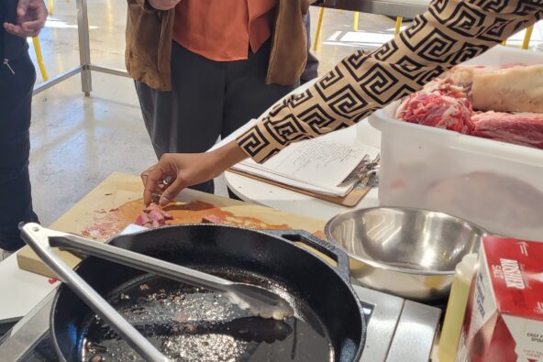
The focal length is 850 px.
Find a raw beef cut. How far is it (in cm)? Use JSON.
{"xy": [537, 131], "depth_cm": 140.6}
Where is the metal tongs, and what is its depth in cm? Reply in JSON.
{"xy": [114, 319], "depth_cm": 85.2}
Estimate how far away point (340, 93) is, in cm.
134.9
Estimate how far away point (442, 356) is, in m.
1.086
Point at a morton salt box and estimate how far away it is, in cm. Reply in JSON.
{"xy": [517, 348], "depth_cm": 83.7}
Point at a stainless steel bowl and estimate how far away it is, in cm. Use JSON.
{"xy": [404, 248], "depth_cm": 131.8}
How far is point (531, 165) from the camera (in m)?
1.257
